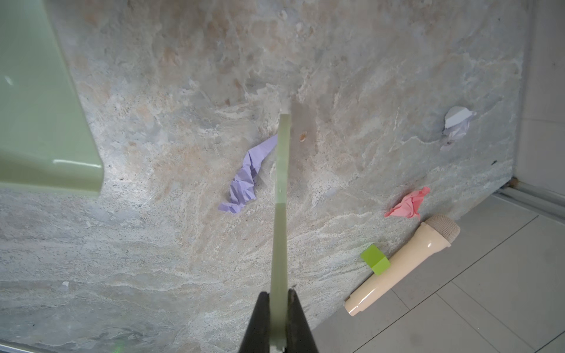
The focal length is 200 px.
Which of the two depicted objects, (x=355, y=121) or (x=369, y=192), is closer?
(x=355, y=121)

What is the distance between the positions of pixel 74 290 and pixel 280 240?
27.5cm

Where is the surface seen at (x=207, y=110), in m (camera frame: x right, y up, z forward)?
(-0.061, 0.071, 0.187)

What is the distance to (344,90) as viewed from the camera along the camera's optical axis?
215mm

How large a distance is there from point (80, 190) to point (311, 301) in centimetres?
36.4

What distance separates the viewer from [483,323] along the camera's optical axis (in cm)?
33.8

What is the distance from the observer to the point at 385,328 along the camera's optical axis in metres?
0.41

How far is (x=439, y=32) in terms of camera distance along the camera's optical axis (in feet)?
0.71

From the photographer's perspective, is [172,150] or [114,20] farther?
[172,150]

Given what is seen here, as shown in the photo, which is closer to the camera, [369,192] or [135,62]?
[135,62]

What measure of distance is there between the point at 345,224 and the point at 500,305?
312 millimetres

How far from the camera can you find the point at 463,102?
0.27 m

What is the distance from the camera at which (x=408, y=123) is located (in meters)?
0.26

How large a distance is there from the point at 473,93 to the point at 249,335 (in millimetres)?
380

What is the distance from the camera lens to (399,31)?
20.4cm

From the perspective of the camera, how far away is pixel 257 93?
7.56 inches

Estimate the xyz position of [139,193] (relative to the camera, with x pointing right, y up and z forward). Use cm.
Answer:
(-13.4, -0.2, 20.0)
